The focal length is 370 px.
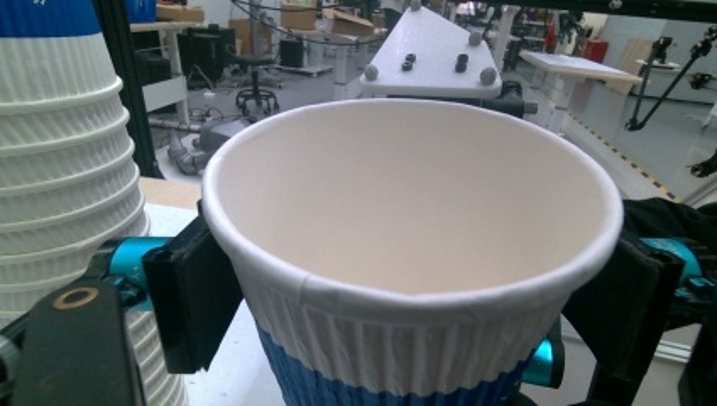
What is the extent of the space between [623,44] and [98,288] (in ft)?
14.435

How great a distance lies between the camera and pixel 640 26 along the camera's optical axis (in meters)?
3.194

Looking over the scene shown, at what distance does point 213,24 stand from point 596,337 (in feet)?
14.532

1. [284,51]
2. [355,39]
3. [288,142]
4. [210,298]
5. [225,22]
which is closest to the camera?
[210,298]

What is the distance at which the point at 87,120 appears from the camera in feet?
0.477

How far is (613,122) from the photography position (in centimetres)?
328.6

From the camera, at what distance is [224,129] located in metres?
2.111

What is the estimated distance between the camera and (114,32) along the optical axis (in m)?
1.116

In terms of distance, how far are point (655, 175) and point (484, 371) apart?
326.3 cm

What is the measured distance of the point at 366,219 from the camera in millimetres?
118

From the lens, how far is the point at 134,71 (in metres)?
1.213

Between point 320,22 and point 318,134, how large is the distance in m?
2.599

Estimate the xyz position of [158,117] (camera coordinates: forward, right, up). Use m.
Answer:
(2.641, -1.452, 0.615)

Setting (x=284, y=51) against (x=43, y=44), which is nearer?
(x=43, y=44)

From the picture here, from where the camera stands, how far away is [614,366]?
0.074 m

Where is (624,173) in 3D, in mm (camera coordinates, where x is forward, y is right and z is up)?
(2671, 1952, 214)

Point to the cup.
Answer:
[406, 210]

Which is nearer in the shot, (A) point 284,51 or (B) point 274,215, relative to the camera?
(B) point 274,215
